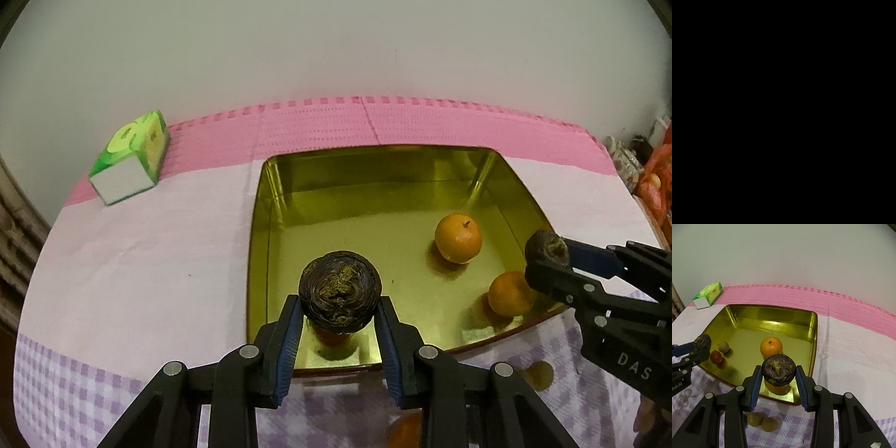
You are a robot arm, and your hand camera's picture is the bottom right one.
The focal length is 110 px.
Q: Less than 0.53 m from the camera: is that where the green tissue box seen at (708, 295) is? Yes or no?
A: yes
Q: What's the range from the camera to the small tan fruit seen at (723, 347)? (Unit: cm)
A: Looks like 19.7 cm.
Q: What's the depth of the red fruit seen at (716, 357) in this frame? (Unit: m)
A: It's roughly 0.179 m from the lens.
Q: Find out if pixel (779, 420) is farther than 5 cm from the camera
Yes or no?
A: yes
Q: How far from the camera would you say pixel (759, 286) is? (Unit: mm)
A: Roughly 410 mm from the viewpoint.
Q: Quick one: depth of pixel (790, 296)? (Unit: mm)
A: About 345 mm from the camera.
